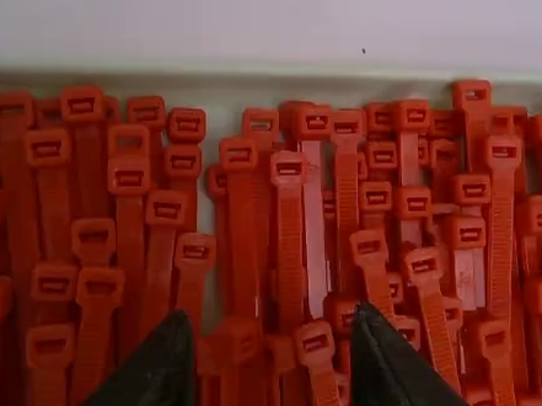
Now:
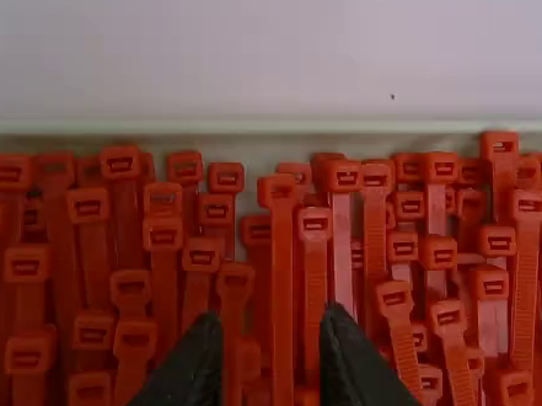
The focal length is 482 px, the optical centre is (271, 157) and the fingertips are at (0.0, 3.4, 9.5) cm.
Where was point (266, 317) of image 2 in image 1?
[236, 268]
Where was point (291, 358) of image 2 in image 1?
[261, 303]
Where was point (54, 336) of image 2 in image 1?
[9, 286]
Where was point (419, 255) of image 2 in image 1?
[393, 205]
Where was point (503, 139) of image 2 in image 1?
[475, 87]
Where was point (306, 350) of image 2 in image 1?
[281, 298]
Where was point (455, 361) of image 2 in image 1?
[431, 311]
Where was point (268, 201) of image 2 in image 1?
[236, 147]
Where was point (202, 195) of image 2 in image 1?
[166, 145]
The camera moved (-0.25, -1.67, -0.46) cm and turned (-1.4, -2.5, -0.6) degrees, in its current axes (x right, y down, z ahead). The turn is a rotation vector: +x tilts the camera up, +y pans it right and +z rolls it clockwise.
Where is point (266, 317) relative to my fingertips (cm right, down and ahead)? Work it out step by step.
Match in image 1: (236, 268)
Lens distortion: small
Corrected for the turn = (236, 268) rotated by (1.4, 2.5, 0.6) degrees = (256, 255)
Parallax in y = 255 - 317 = -62 px
Pixels from centre = 255 - 157 = 98 px
Depth = (focal length * move down - pixels from centre * move ahead) / parallax = (482 * (-1.67) - 98 * (-0.46)) / (-62) = (-804.94 - (-45.08)) / (-62) = -759.86 / (-62) = 12.3 cm
Right of the camera = (x - centre x) * depth / focal length = (266 - 271) * 12.3 / 482 = -0.1 cm
Down from the camera = (y - centre y) * depth / focal length = (317 - 157) * 12.3 / 482 = 4.1 cm
Offset = (right, down, depth) - fingertips = (-0.1, 4.1, 12.3) - (0.0, 3.4, 9.5) = (-0.1, 0.7, 2.8) cm
Would closing now pinch that exact spot? no
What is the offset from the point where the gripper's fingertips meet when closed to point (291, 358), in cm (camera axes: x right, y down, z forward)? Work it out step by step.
Match in image 1: (261, 303)
Lens distortion: small
Corrected for the turn = (261, 303) rotated by (1.4, 2.5, 0.6) degrees = (281, 290)
Parallax in y = 290 - 358 = -68 px
Pixels from centre = 290 - 157 = 133 px
Depth = (focal length * move down - pixels from centre * move ahead) / parallax = (482 * (-1.67) - 133 * (-0.46)) / (-68) = (-804.94 - (-61.18)) / (-68) = -743.76 / (-68) = 10.9 cm
Right of the camera = (x - centre x) * depth / focal length = (291 - 271) * 10.9 / 482 = 0.5 cm
Down from the camera = (y - centre y) * depth / focal length = (358 - 157) * 10.9 / 482 = 4.5 cm
Offset = (right, down, depth) - fingertips = (0.5, 4.5, 10.9) - (0.0, 3.4, 9.5) = (0.5, 1.1, 1.4) cm
Would closing now pinch that exact spot? maybe
